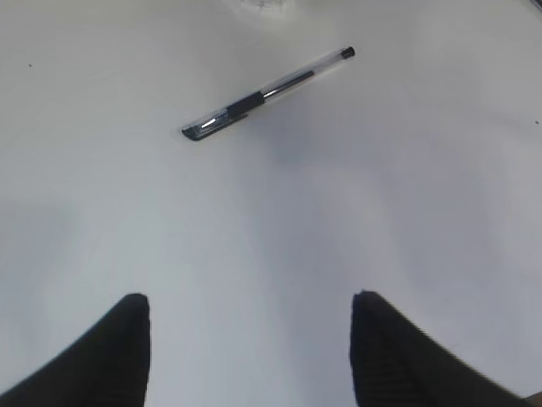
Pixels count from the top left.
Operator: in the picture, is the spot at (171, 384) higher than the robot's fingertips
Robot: no
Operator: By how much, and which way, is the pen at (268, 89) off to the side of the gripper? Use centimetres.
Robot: right 1.7 centimetres
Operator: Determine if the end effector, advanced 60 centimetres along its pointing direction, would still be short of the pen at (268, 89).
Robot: no
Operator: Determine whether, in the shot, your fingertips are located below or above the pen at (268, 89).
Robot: below
